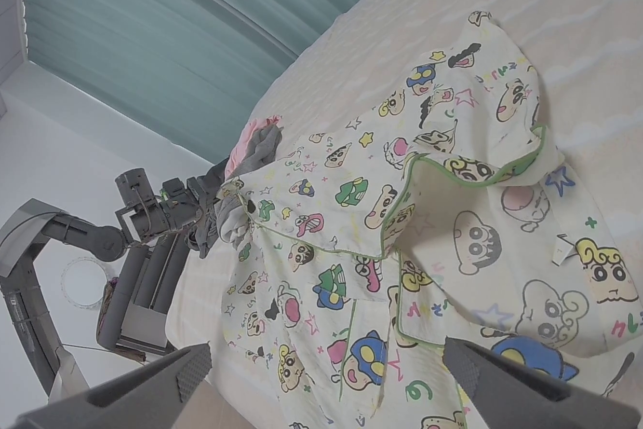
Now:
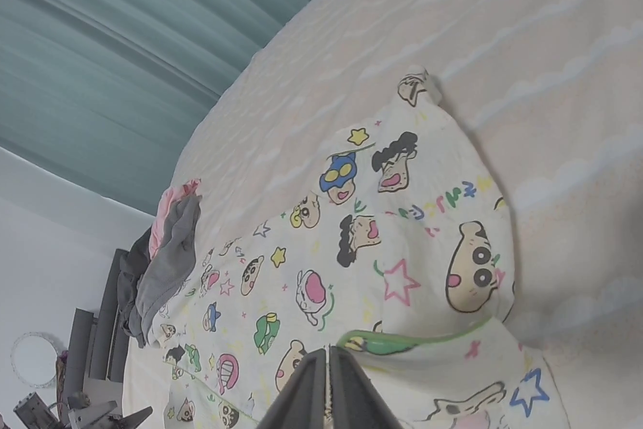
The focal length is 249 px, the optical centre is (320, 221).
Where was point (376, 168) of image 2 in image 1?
[451, 66]
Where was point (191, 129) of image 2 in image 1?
[266, 86]
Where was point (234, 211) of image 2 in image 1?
[322, 124]
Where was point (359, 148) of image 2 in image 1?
[437, 62]
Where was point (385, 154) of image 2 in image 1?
[458, 57]
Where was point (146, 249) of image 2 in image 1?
[221, 173]
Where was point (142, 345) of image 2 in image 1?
[205, 252]
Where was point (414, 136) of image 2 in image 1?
[478, 45]
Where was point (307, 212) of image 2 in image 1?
[394, 102]
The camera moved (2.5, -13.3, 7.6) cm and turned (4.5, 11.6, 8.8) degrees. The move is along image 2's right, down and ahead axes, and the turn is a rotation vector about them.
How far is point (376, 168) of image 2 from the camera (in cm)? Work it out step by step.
Same point in image 1: (451, 66)
Lens distortion: too large to triangulate
Depth by eye ≈ 20.2 cm
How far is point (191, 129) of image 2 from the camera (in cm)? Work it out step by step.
Same point in image 1: (266, 86)
Lens distortion: too large to triangulate
Depth by eye ≈ 159.6 cm
